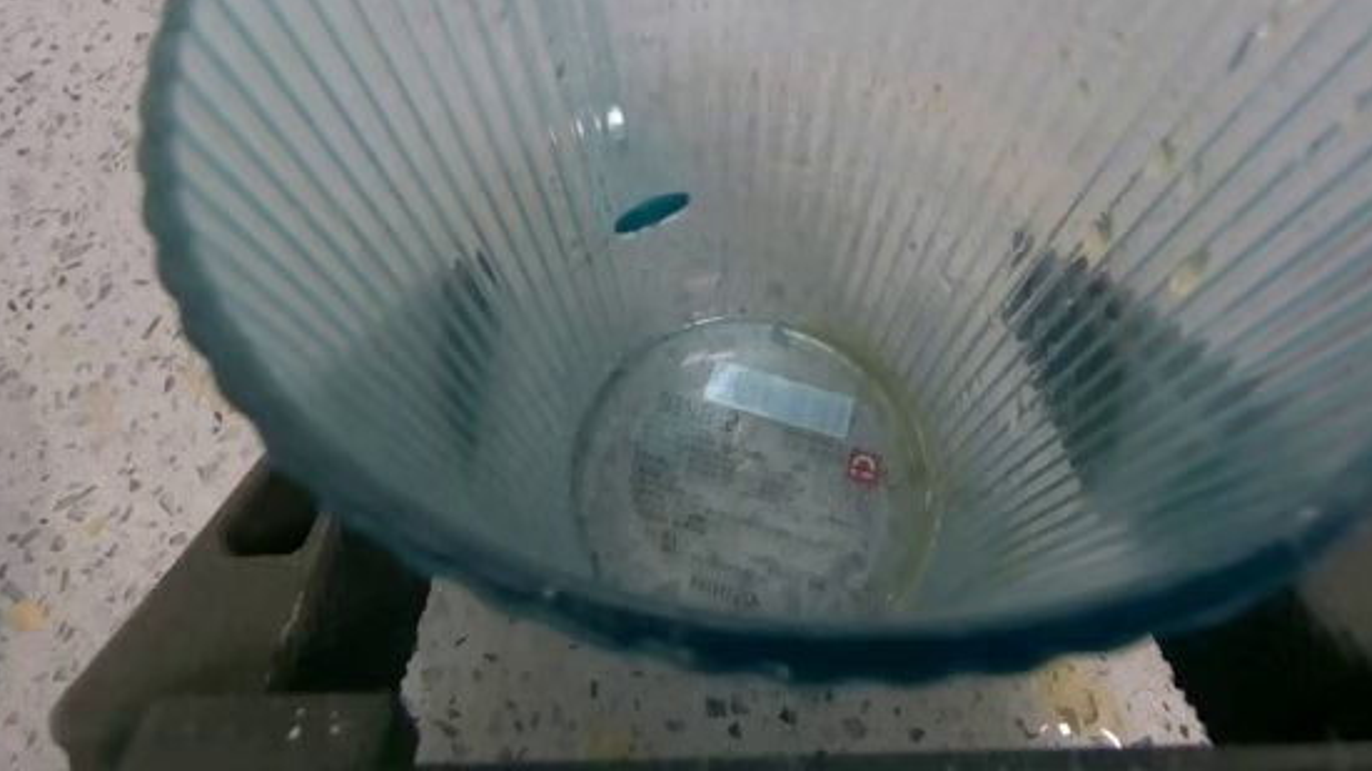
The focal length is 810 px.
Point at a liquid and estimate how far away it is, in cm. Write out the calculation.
Position in the image: (754, 507)
Opposite edges: (578, 453), (931, 480)
Apparent size = sqrt((931 - 578)^2 + (480 - 453)^2) = 354 px
True size: about 6.2 cm
Distance from the camera = focal length * true size / apparent size = 810 * 6.2 / 354 = 14.2 cm
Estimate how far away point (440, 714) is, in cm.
12.7
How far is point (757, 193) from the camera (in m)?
0.14
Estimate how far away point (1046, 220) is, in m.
0.11
